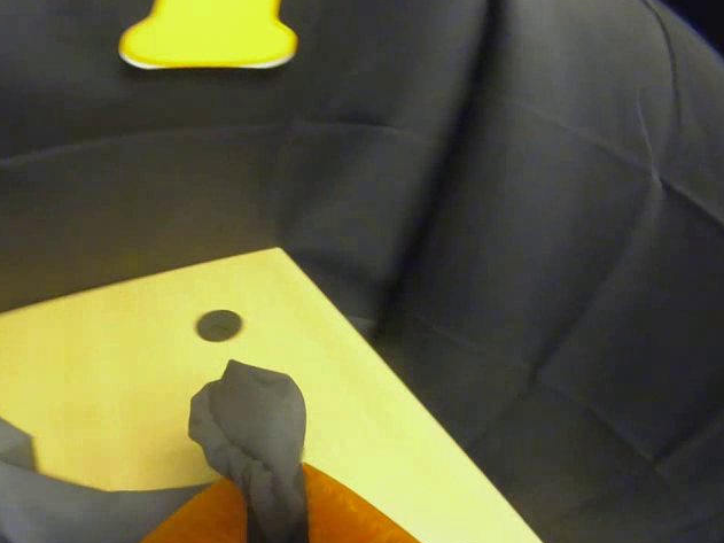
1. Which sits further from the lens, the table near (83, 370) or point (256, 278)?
Point (256, 278).
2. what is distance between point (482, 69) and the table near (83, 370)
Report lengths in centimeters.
About 67.5 cm, straight-line.
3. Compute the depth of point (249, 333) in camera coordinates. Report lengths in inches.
Around 14.0 in.
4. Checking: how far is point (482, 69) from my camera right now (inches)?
Close to 18.0 in.
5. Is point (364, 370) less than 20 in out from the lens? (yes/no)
Yes.
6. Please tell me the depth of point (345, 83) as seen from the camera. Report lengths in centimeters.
Close to 40.5 cm.
